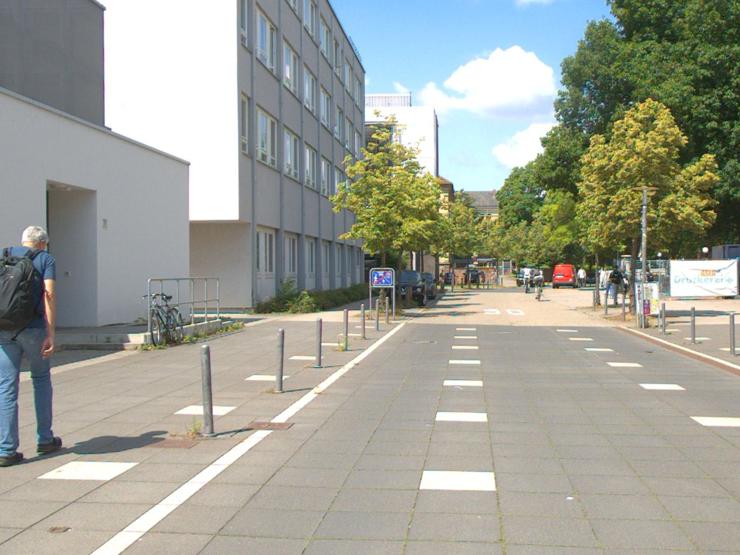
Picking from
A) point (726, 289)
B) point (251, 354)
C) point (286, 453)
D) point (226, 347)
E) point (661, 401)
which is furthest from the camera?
point (726, 289)

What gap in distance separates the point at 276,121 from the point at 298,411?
1079 inches

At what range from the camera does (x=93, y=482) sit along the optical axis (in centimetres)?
650

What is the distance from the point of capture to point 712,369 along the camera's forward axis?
14201 mm

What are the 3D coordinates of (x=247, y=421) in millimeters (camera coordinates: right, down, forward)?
(-1273, 1433, 9171)

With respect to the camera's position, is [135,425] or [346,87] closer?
[135,425]

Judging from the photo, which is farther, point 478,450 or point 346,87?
point 346,87

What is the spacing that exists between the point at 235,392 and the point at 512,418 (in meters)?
3.80

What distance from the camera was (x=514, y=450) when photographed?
24.8ft

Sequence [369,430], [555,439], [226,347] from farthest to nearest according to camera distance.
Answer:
1. [226,347]
2. [369,430]
3. [555,439]

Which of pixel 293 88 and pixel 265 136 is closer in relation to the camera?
pixel 265 136

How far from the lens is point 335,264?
164ft

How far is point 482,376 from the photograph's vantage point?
1329 centimetres

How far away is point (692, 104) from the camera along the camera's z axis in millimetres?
46381

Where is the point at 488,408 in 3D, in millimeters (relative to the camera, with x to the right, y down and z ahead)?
(1385, 1464, 10066)

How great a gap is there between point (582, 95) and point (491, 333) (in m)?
35.5

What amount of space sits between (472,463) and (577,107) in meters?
50.2

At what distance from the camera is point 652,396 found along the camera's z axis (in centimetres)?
1108

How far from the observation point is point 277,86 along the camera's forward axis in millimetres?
35809

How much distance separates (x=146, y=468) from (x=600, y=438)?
163 inches

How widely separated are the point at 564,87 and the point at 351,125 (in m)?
14.5

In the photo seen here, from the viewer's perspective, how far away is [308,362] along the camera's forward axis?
595 inches

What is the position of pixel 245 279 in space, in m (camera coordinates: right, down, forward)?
(-4.44, 0.08, 31.60)
